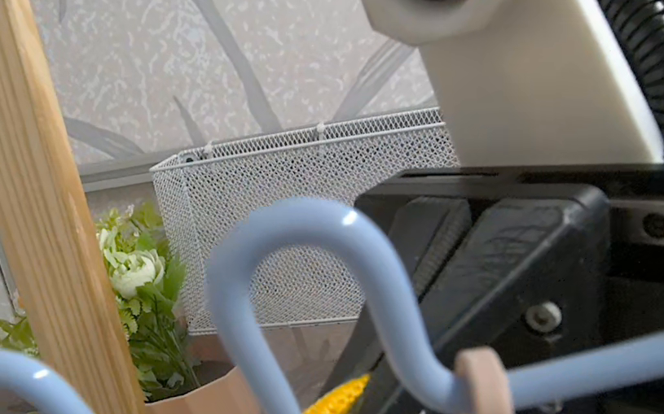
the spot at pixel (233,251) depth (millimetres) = 73
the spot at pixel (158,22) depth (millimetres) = 635
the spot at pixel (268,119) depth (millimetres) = 651
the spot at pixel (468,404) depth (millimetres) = 84
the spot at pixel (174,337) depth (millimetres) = 548
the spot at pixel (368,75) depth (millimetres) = 634
